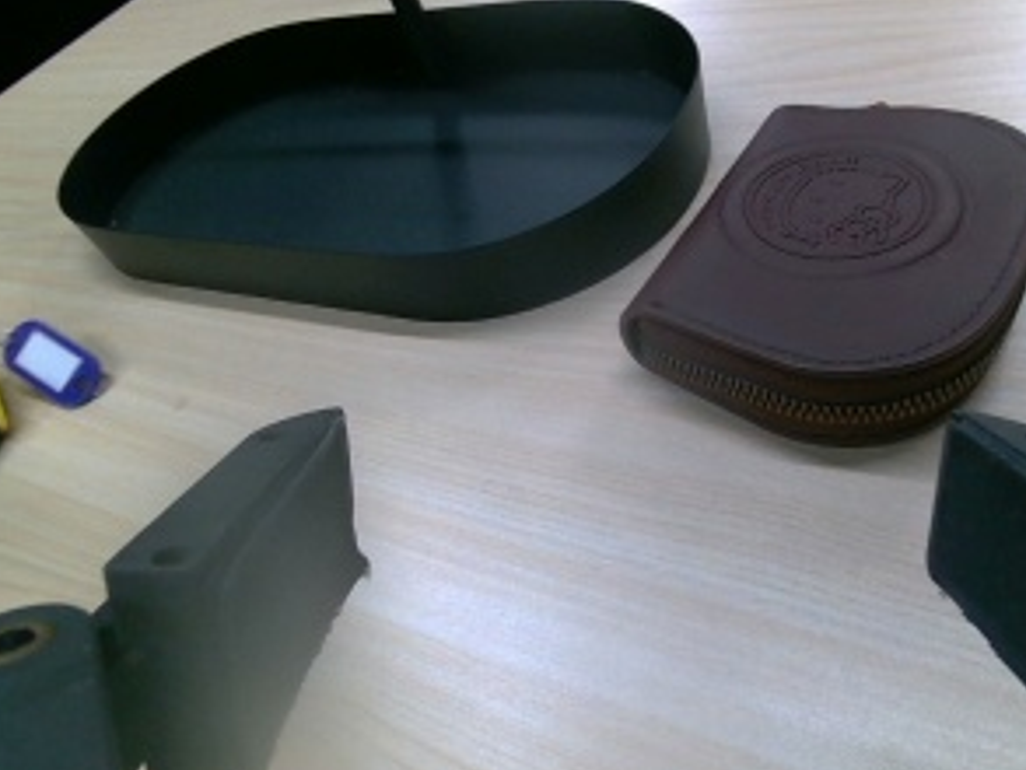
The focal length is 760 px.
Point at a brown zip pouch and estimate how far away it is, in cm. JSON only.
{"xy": [824, 306], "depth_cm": 17.9}
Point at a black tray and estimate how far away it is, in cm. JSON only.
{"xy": [411, 166], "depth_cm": 31.7}
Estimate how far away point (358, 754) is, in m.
0.17
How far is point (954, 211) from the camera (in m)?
0.19
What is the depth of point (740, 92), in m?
0.29
